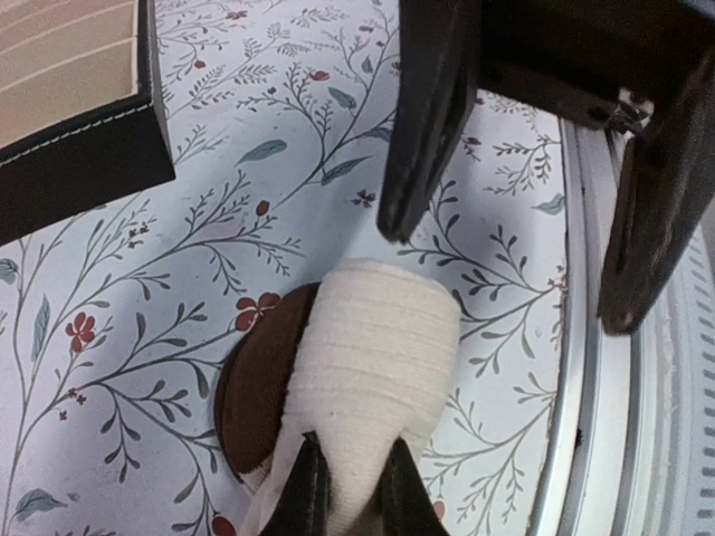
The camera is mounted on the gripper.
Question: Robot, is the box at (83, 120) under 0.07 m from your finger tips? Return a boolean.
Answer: False

